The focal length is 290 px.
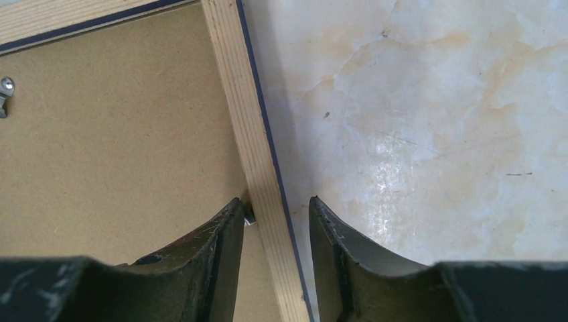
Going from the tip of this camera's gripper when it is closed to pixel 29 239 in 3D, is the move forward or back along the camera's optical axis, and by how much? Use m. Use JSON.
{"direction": "forward", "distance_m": 0.019}

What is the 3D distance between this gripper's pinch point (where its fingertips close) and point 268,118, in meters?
0.04

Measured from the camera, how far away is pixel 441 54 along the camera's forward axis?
13.8cm

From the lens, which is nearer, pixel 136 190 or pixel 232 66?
pixel 232 66

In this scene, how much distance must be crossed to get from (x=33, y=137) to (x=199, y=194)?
9.4 centimetres

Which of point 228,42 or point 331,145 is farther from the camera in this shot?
point 331,145

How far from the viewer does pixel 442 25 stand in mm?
135

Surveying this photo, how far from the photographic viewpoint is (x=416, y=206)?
0.16 meters

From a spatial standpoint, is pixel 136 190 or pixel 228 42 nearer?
pixel 228 42

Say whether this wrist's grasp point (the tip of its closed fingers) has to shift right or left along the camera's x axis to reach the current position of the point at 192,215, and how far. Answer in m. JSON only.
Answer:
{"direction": "left", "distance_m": 0.047}

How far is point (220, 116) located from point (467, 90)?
0.12m

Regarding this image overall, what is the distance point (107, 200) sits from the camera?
16.1cm

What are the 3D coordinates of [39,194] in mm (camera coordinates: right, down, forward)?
(-138, 18, 161)

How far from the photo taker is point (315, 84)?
145 mm

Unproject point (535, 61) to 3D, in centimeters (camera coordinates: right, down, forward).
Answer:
(12.0, -4.8, 13.6)

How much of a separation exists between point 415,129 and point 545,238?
0.312 feet

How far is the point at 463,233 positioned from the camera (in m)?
0.16

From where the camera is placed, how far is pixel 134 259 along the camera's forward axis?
0.551ft

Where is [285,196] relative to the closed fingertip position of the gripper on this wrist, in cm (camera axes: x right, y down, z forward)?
(0.4, -0.3, 0.7)

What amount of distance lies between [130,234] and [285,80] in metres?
0.12

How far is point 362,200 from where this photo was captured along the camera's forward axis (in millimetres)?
157

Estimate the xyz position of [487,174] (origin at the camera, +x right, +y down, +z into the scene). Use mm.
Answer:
(106, 6, 150)

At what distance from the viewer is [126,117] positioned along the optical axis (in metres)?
0.15

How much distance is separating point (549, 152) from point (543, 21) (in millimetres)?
63

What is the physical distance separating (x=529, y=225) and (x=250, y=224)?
0.15m
